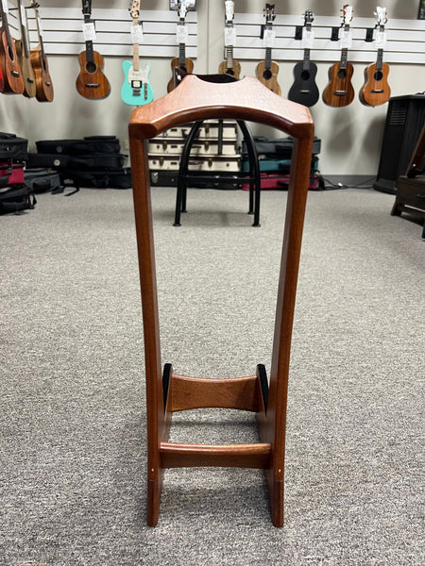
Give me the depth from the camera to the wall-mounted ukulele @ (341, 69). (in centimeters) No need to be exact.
Estimated at 343 centimeters.
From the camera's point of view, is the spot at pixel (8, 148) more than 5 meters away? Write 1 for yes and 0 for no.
0
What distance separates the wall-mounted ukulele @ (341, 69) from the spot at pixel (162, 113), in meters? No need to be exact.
I get 2.67 meters.
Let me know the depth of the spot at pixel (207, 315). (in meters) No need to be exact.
Roughly 1.71 meters.
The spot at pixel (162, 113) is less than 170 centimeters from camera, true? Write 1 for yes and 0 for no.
1
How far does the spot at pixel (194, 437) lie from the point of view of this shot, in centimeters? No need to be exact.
About 132 centimeters from the camera.
